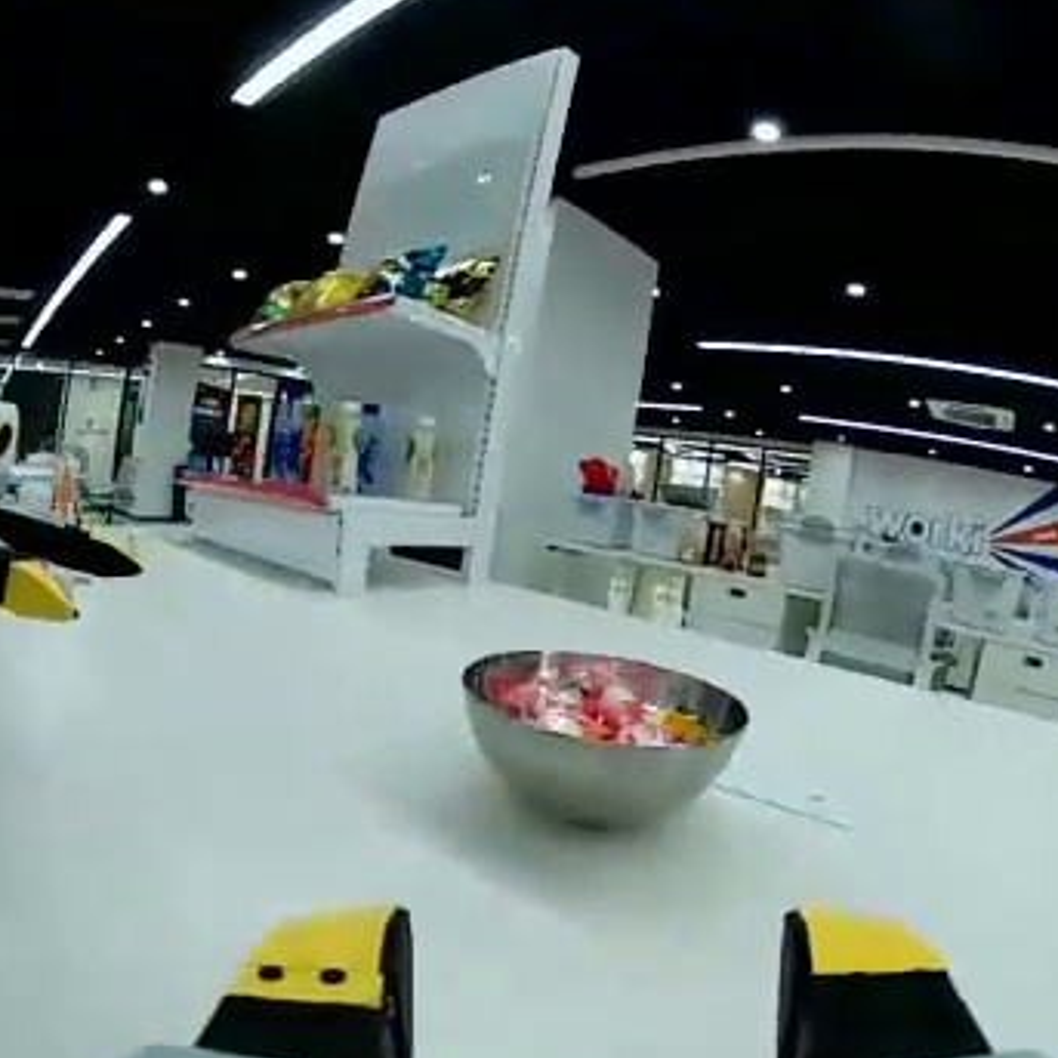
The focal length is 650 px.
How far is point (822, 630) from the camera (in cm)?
234.5
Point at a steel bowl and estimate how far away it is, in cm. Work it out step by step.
Pixel: (590, 785)
Opposite edges: (472, 732), (734, 749)
Size in pixels = √((734 − 472)² + (749 − 732)²) = 263 px
Real size ≈ 16.6 cm
Depth = focal length × real size / size in pixels = 650 × 16.6 / 263 = 41.0 cm
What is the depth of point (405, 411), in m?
1.39
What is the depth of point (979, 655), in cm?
201.8
